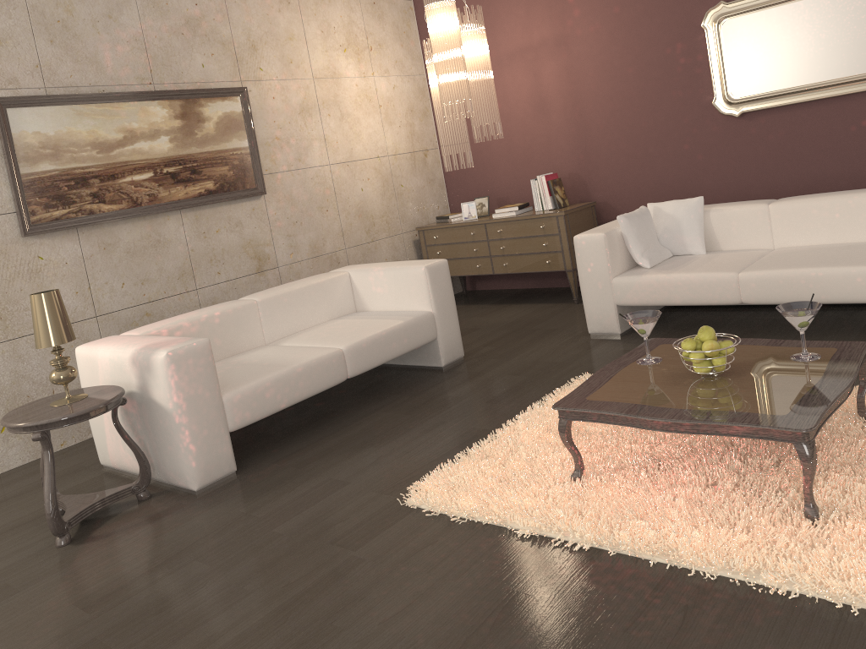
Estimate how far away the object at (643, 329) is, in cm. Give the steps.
Edge pixels: (642, 310), (642, 364)
Physical size ≈ 21.8 cm
Apparent size = 364 - 310 = 54 px
Focal length ≈ 740 px
Distance = focal length × physical size / apparent size = 740 × 21.8 / 54 = 298.7 cm
